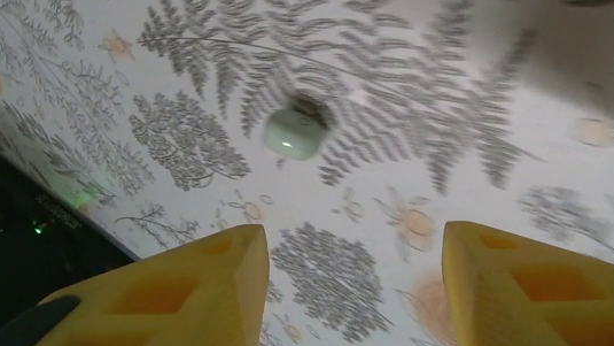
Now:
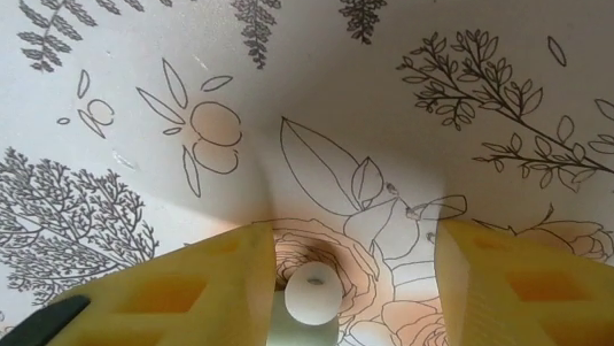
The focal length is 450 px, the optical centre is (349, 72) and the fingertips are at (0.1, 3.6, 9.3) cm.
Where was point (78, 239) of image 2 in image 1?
[336, 279]
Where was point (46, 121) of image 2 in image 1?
[326, 210]
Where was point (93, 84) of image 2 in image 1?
[354, 194]
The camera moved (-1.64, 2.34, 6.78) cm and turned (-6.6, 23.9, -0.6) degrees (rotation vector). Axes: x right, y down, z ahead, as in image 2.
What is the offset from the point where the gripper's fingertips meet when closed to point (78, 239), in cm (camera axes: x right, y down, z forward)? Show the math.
In image 1: (336, 279)
Lens distortion: small
Without the rotation = (336, 279) rotated by (6.6, -23.9, 0.6) degrees = (137, 235)
Shift in x = 137 - 78 = 59 px
Pixels from centre = 137 - 349 = -212 px
Depth = (focal length * move right - pixels from centre * move ahead) / shift = (450 * (-1.64) - (-212) * 6.78) / 59 = (-738 - (-1437.36)) / 59 = 699.36 / 59 = 11.9 cm
Right of the camera ≈ -7.3 cm
Down from the camera ≈ 4.5 cm
Offset = (right, down, depth) - fingertips = (-7.3, 4.5, 11.9) - (0.1, 3.6, 9.3) = (-7.4, 0.9, 2.6) cm
Would closing now pinch that exact spot? no
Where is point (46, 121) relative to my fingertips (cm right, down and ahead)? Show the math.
In image 1: (326, 210)
Lens distortion: small
Without the rotation = (326, 210) rotated by (6.6, -23.9, 0.6) degrees = (124, 166)
Shift in x = 124 - 46 = 78 px
Pixels from centre = 124 - 349 = -225 px
Depth = (focal length * move right - pixels from centre * move ahead) / shift = (450 * (-1.64) - (-225) * 6.78) / 78 = (-738 - (-1525.5)) / 78 = 787.5 / 78 = 10.1 cm
Right of the camera = (x - centre x) * depth / focal length = (46 - 349) * 10.1 / 450 = -6.8 cm
Down from the camera = (y - centre y) * depth / focal length = (121 - 72) * 10.1 / 450 = 1.1 cm
Offset = (right, down, depth) - fingertips = (-6.8, 1.1, 10.1) - (0.1, 3.6, 9.3) = (-6.9, -2.5, 0.8) cm
Would closing now pinch that exact spot? no
